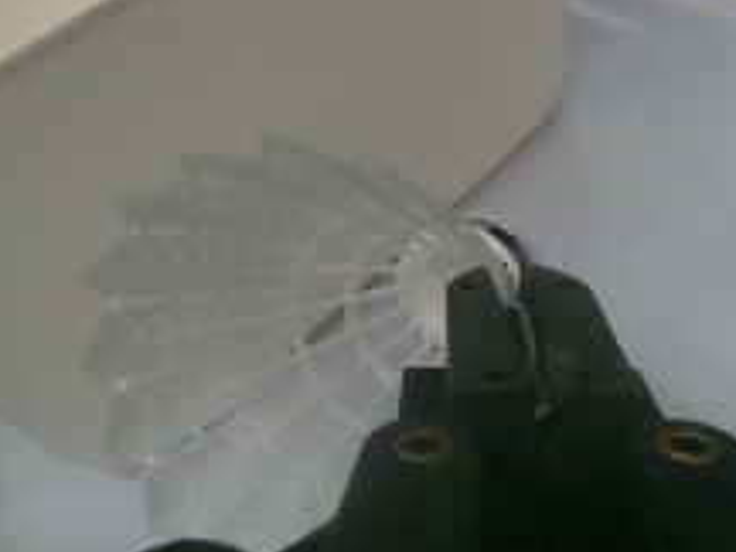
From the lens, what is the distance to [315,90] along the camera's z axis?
19.9 cm

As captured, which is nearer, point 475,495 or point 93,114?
point 475,495

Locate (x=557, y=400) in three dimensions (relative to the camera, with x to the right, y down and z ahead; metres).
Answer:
(0.021, 0.013, 0.078)

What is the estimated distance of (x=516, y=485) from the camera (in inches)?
3.11

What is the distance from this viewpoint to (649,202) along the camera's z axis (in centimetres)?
27.3

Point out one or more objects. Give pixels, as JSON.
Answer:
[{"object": "shuttlecock", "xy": [226, 332]}]

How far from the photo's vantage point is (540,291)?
0.353ft

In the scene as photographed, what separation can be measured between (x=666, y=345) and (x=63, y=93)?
0.188m

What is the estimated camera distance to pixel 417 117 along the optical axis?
0.235 metres

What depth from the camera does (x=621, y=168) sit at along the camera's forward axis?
28.6 centimetres

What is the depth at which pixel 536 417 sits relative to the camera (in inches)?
3.15

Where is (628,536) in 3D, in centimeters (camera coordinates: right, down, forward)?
(2.5, 2.5, 6.9)

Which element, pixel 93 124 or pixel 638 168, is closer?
pixel 93 124

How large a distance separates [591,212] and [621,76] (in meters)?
0.080

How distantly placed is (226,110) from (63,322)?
0.065 metres

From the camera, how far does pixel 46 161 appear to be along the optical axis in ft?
0.523

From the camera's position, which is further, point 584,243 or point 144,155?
point 584,243

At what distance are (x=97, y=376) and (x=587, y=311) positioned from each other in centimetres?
15.0
